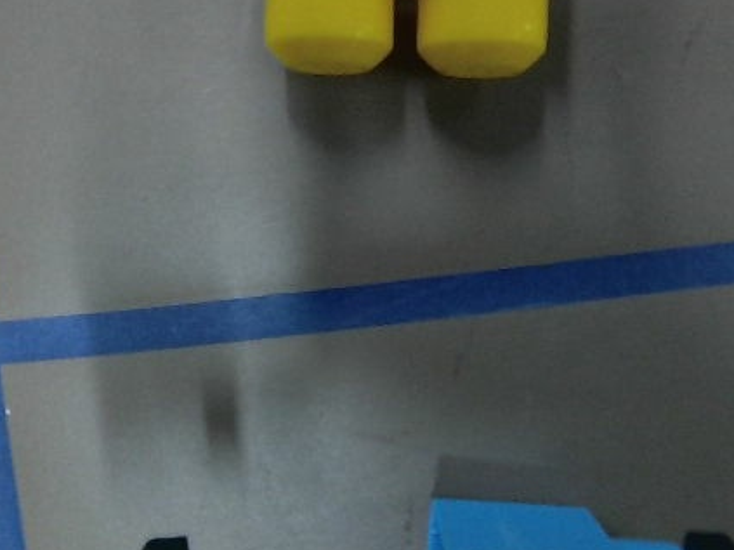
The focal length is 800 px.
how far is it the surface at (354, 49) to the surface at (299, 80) approx. 2.7 cm
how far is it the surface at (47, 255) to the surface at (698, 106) approx. 15.3 cm
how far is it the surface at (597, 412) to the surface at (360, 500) approx. 6.0 cm
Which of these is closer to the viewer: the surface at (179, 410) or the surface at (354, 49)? the surface at (354, 49)
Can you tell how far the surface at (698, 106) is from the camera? approx. 18.3 cm
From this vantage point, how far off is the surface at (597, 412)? approx. 18.9 cm
